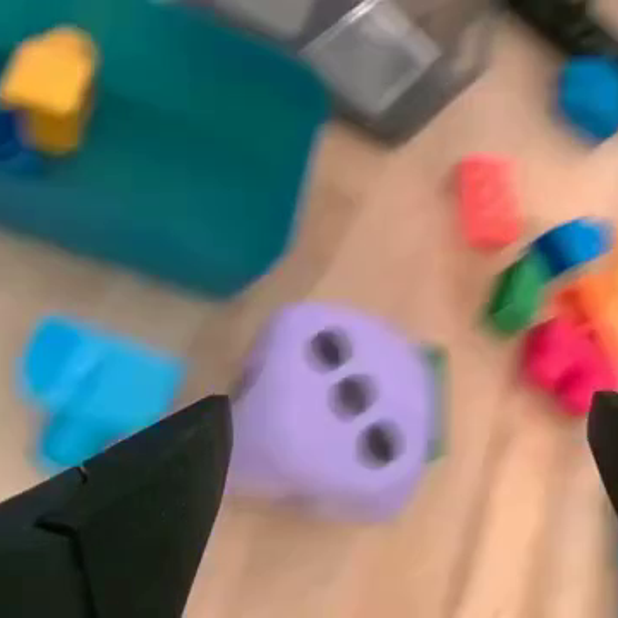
How far to the side of the end effector does the teal bin at (146, 189) lie? Left by 126 millimeters
How far is the small blue brick at (91, 381) displaced sideways from the gripper fingers? Left by 122 millimeters
Before grasping the purple die at (339, 409), should you move the gripper right? Return a boolean. False
Camera distance of the small blue brick at (91, 381)? Around 233 millimeters
